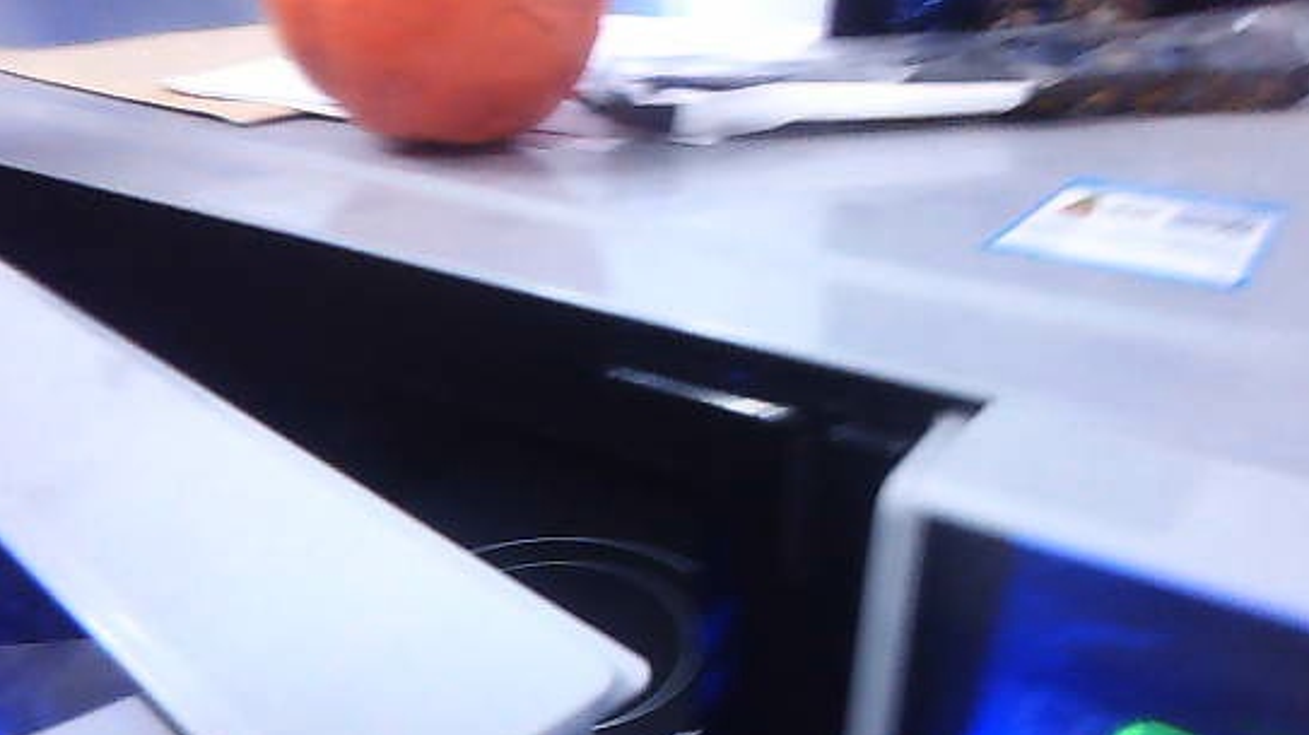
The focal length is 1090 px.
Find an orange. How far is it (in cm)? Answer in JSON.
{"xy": [439, 42], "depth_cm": 22.1}
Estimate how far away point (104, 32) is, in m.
0.548
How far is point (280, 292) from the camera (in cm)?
22.7
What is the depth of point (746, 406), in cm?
18.0
